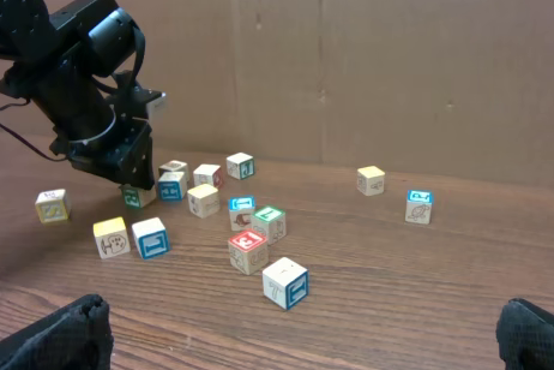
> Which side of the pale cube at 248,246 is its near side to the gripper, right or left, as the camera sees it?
right
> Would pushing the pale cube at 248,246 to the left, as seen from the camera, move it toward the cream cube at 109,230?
yes
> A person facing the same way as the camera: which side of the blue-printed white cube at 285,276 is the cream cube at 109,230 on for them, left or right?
left
